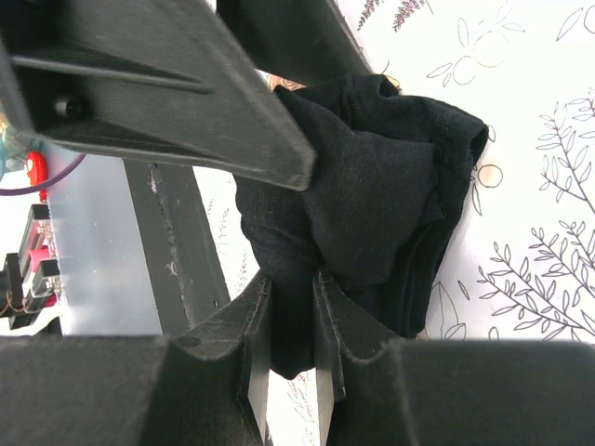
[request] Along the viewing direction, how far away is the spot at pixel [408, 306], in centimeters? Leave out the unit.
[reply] 14.0
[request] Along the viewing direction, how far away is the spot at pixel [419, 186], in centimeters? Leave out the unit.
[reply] 12.3
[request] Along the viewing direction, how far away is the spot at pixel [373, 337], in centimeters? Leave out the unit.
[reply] 7.7
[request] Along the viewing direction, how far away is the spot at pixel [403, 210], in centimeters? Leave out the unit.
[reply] 12.2
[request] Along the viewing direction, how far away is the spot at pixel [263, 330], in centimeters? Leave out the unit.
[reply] 10.4
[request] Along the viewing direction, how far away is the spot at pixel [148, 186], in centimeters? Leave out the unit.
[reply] 33.3
